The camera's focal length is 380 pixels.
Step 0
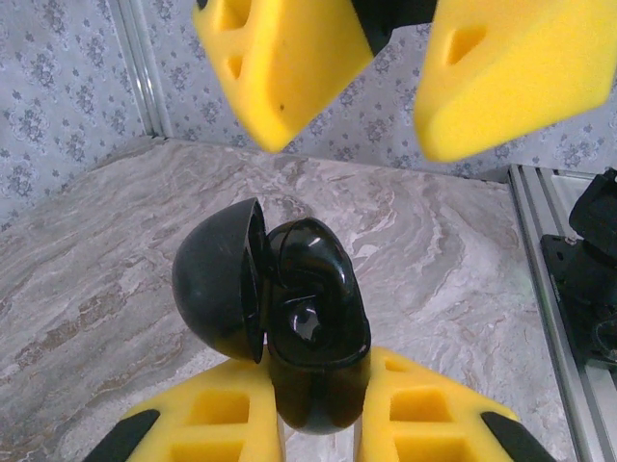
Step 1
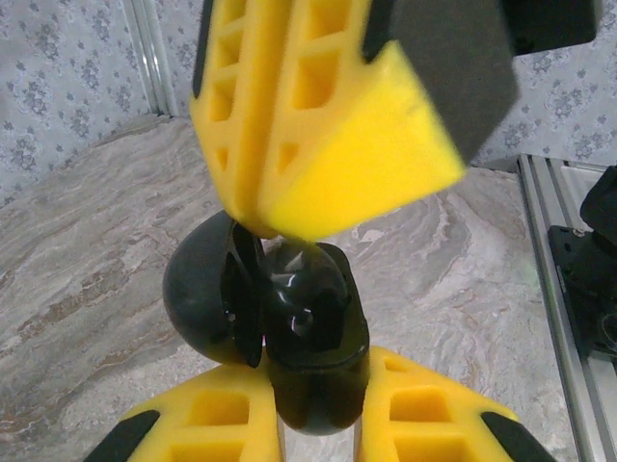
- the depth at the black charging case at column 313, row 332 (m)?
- 0.070 metres
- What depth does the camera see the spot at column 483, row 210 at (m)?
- 0.542 metres
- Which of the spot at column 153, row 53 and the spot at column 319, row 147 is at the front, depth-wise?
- the spot at column 319, row 147
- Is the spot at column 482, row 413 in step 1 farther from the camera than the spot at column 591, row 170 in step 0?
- no
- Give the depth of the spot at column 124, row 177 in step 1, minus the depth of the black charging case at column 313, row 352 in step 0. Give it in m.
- 0.517 metres
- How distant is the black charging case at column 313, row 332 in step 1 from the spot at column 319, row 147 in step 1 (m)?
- 0.034 metres
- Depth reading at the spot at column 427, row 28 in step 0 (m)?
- 0.590 metres
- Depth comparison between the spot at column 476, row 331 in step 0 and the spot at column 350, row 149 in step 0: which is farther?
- the spot at column 350, row 149 in step 0
